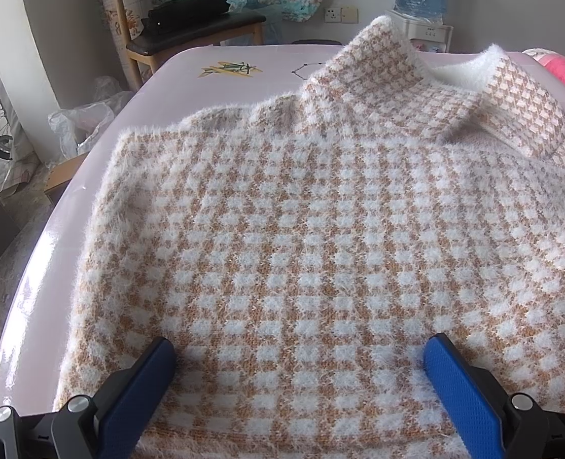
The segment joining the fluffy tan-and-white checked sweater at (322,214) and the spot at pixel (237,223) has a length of 4 cm.
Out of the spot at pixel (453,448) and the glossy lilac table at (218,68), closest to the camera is the spot at pixel (453,448).
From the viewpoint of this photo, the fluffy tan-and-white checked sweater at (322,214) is 15 cm away.
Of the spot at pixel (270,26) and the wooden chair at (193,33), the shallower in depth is the wooden chair at (193,33).
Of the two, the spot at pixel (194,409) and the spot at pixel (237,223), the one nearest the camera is the spot at pixel (194,409).
